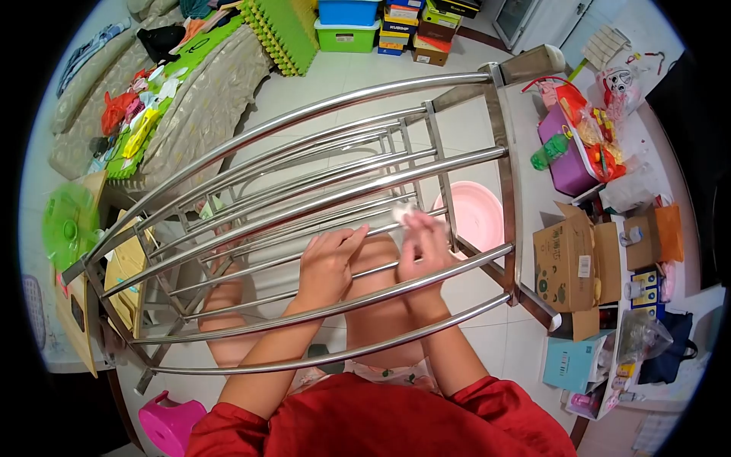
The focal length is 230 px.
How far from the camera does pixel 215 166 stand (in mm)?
771

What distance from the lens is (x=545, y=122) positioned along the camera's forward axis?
1.160 m

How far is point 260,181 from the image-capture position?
38.35 inches

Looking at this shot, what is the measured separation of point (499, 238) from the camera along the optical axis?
87.9 centimetres

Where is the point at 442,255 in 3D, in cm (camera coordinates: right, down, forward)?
(8.6, 3.5, 29.9)

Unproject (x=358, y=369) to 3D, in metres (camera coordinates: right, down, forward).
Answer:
(-0.033, 0.261, 0.376)

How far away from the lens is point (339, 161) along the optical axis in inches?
37.81

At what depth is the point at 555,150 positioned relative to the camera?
36.70 inches

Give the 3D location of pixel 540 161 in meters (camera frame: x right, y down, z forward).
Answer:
(0.977, -0.401, 1.111)

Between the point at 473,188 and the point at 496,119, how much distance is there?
81.4cm

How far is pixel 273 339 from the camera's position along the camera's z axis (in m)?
0.254

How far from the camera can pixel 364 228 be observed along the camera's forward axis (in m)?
0.336

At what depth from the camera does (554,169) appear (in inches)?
42.23
